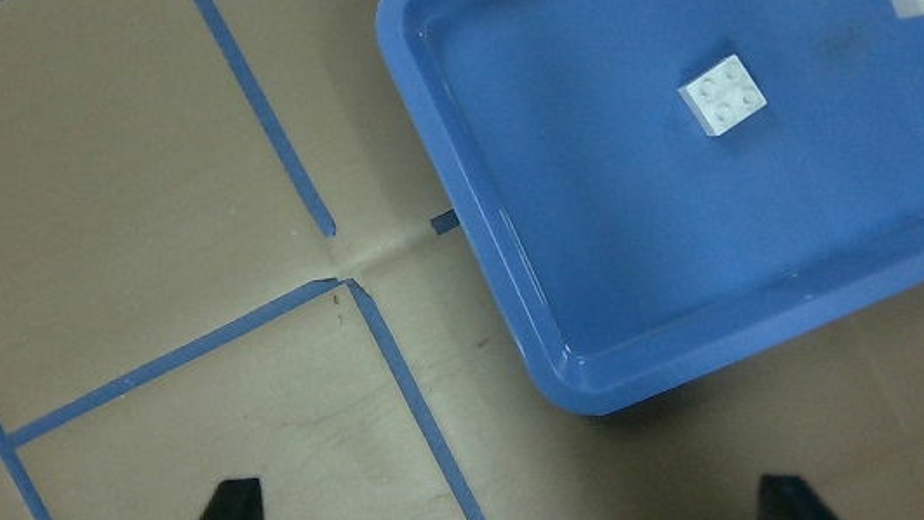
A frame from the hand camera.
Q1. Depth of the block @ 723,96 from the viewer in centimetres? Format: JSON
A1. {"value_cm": 43.8}

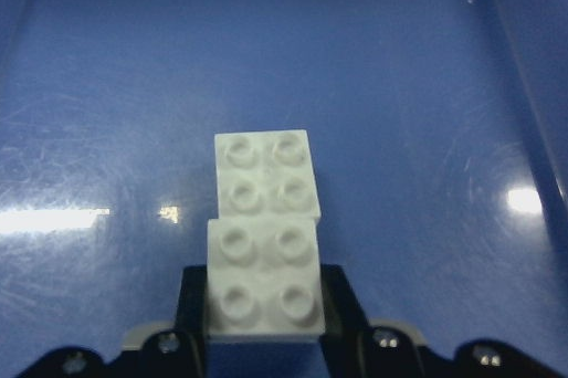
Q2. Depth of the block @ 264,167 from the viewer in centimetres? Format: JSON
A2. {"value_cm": 16.8}

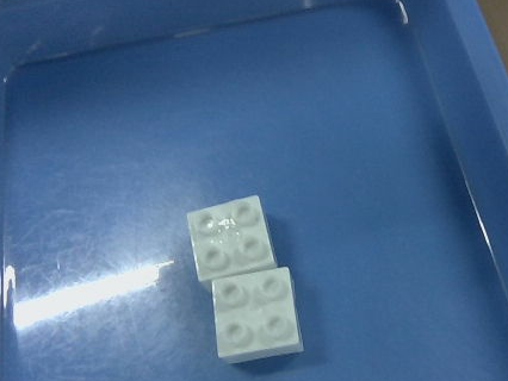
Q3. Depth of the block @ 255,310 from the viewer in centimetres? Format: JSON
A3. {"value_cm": 22.2}

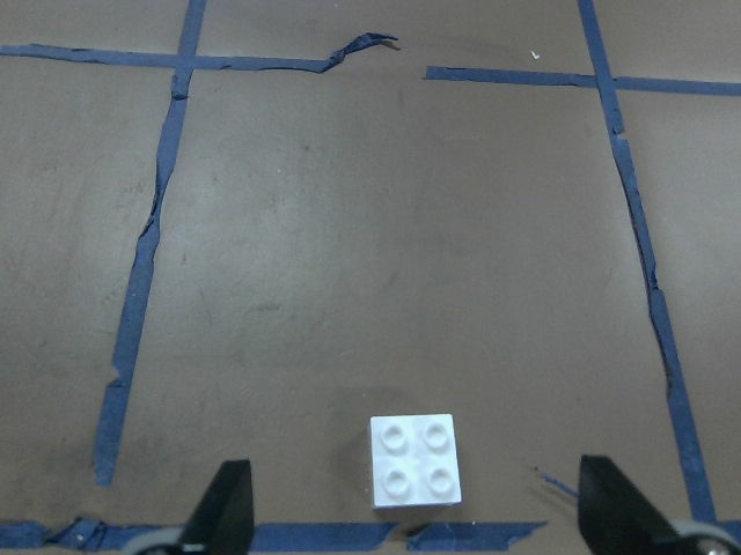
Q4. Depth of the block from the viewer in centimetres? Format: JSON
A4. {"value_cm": 20.1}

